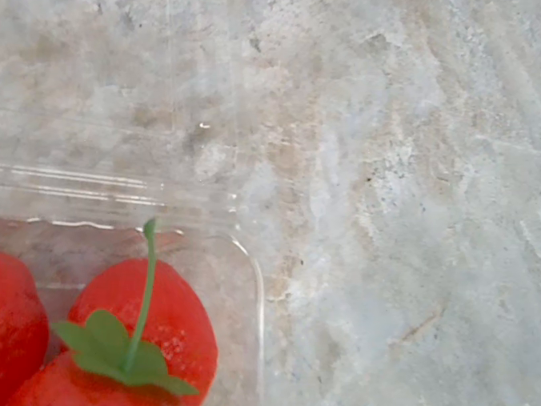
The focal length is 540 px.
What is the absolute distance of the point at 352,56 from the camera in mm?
223

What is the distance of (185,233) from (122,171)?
0.090 ft

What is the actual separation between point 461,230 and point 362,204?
0.05 meters

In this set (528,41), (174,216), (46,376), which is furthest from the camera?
(528,41)

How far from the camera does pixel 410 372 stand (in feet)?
0.72

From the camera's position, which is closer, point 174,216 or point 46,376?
point 46,376

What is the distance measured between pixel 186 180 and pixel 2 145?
59 mm

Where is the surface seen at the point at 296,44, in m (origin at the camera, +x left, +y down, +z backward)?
(-0.007, -0.055, -0.206)

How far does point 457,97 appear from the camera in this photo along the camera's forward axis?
0.848 feet

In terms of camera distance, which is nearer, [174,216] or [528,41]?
[174,216]

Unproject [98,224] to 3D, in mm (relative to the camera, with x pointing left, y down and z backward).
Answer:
(51, 6, -151)

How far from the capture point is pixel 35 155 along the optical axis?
14.1cm

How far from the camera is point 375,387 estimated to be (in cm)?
21.0

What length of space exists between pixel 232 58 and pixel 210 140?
0.099 ft

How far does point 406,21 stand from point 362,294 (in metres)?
0.11

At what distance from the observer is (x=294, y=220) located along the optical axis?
0.20 metres

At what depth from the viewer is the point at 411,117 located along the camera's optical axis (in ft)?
0.79

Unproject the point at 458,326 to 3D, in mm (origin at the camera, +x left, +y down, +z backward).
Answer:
(-68, 44, -240)

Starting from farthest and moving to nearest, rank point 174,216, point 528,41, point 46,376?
1. point 528,41
2. point 174,216
3. point 46,376

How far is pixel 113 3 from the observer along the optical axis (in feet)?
0.53

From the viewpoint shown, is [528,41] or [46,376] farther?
[528,41]

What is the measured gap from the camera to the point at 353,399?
0.20 m

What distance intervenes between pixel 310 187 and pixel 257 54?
0.158 feet
